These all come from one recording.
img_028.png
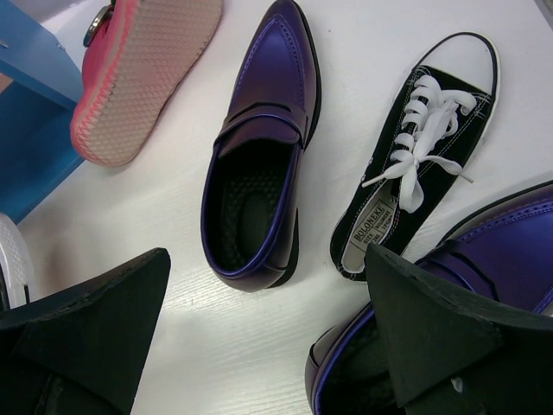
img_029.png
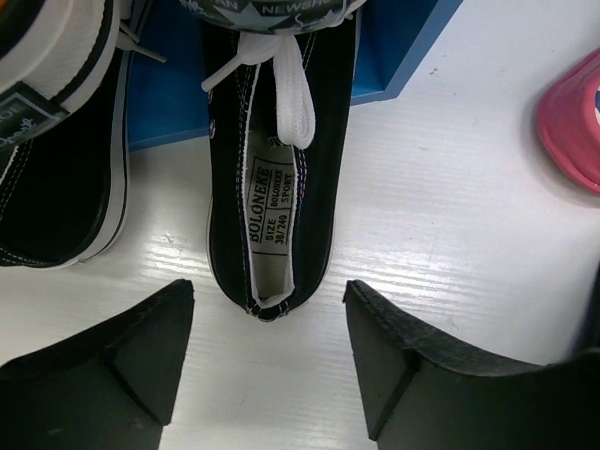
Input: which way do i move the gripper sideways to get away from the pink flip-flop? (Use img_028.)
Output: right
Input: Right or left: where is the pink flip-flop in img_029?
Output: right
